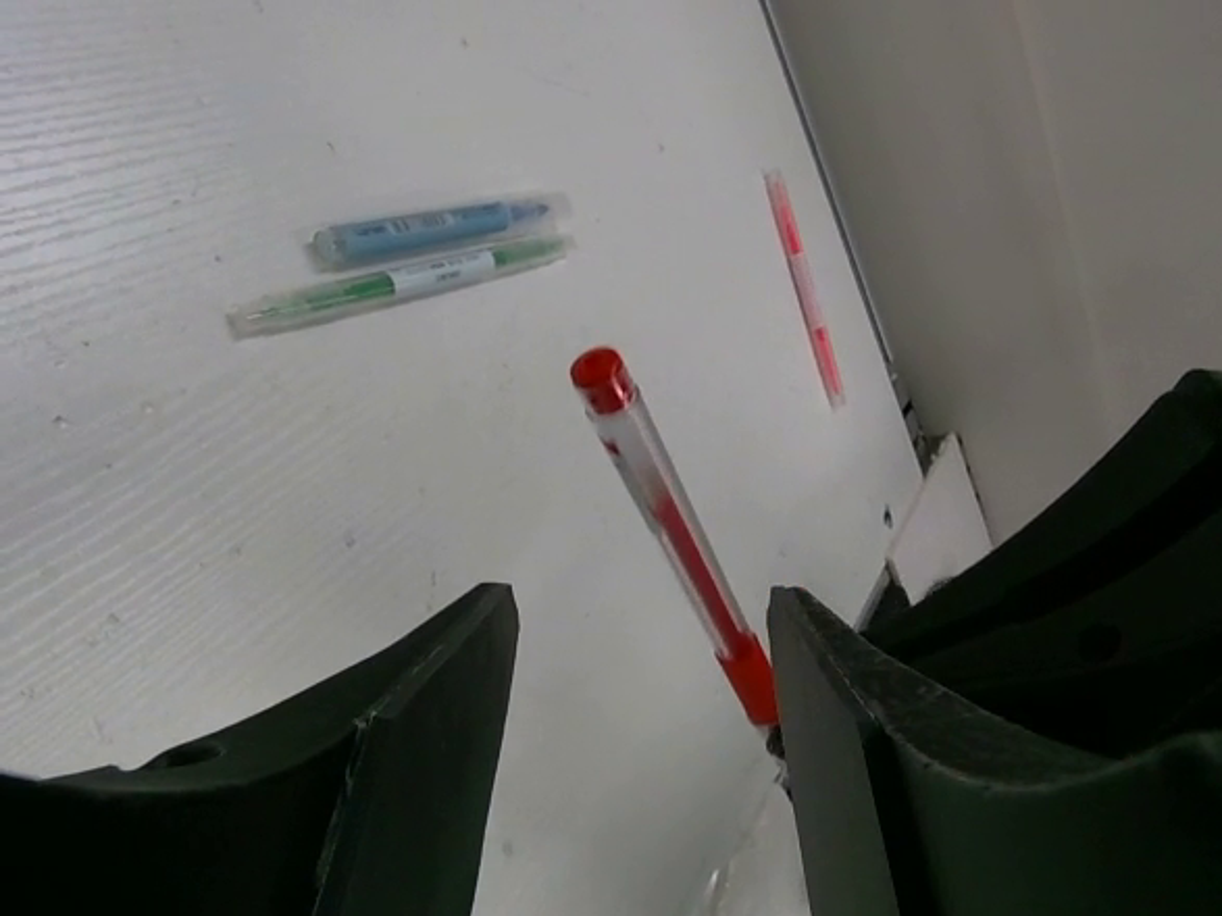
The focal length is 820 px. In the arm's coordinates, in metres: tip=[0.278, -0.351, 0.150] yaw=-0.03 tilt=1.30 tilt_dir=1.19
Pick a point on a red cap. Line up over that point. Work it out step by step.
Red cap: pixel (608, 400)
Going straight down, the gripper lands at: (280, 642)
Error right in the picture ~ -0.020 m (as if seen from straight overhead; perspective puts the point's pixel right of the landing spot)
Error up in the picture ~ 0.030 m
Picture right, in the arm's axes = (cos(yaw), sin(yaw)) = (cos(-0.03), sin(-0.03)) = (1.000, -0.030)
Picture up, in the arm's axes = (-sin(yaw), cos(yaw)) = (0.030, 1.000)
Move = error right * picture right + error up * picture up = -0.020 * (1.000, -0.030) + 0.030 * (0.030, 1.000) = (-0.019, 0.031) m
New position = tip + move = (0.278, -0.351) + (-0.019, 0.031) = (0.259, -0.320) m
Distance to move = sqrt((-0.019)**2 + 0.031**2) = 0.036 m
Lined up before moving (within 0.02 m)? 0.036 >= 0.02, so no
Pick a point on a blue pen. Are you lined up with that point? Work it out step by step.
Blue pen: pixel (371, 240)
Going straight down, the gripper lands at: (280, 642)
Error right in the picture ~ 0.009 m
Error up in the picture ~ 0.130 m
Picture right, in the arm's axes = (cos(yaw), sin(yaw)) = (cos(-0.03), sin(-0.03)) = (1.000, -0.030)
Picture up, in the arm's axes = (-sin(yaw), cos(yaw)) = (0.030, 1.000)
Move = error right * picture right + error up * picture up = 0.009 * (1.000, -0.030) + 0.130 * (0.030, 1.000) = (0.013, 0.130) m
New position = tip + move = (0.278, -0.351) + (0.013, 0.130) = (0.291, -0.221) m
Distance to move = sqrt(0.013**2 + 0.130**2) = 0.131 m
Lined up (within 0.02 m)? 0.131 >= 0.02, so no
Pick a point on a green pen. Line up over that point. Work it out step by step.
Green pen: pixel (321, 302)
Going straight down, the gripper lands at: (280, 642)
Error right in the picture ~ -0.001 m
Error up in the picture ~ 0.106 m
Picture right, in the arm's axes = (cos(yaw), sin(yaw)) = (cos(-0.03), sin(-0.03)) = (1.000, -0.030)
Picture up, in the arm's axes = (-sin(yaw), cos(yaw)) = (0.030, 1.000)
Move = error right * picture right + error up * picture up = -0.001 * (1.000, -0.030) + 0.106 * (0.030, 1.000) = (0.002, 0.106) m
New position = tip + move = (0.278, -0.351) + (0.002, 0.106) = (0.280, -0.245) m
Distance to move = sqrt(0.002**2 + 0.106**2) = 0.106 m
Lined up before moving (within 0.02 m)? 0.106 >= 0.02, so no
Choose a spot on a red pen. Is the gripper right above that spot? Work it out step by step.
Red pen: pixel (779, 198)
Going straight down, the gripper lands at: (280, 642)
Error right in the picture ~ 0.279 m
Error up in the picture ~ 0.292 m
Picture right, in the arm's axes = (cos(yaw), sin(yaw)) = (cos(-0.03), sin(-0.03)) = (1.000, -0.030)
Picture up, in the arm's axes = (-sin(yaw), cos(yaw)) = (0.030, 1.000)
Move = error right * picture right + error up * picture up = 0.279 * (1.000, -0.030) + 0.292 * (0.030, 1.000) = (0.288, 0.284) m
New position = tip + move = (0.278, -0.351) + (0.288, 0.284) = (0.566, -0.067) m
Distance to move = sqrt(0.288**2 + 0.284**2) = 0.404 m
Lined up (within 0.02 m)? 0.404 >= 0.02, so no
